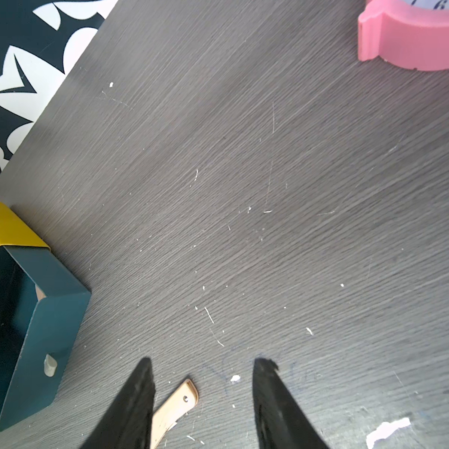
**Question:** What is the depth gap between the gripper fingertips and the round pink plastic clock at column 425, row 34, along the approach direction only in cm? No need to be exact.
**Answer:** 12 centimetres

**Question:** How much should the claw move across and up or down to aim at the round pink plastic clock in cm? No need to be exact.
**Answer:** 13 centimetres to the right; 12 centimetres up

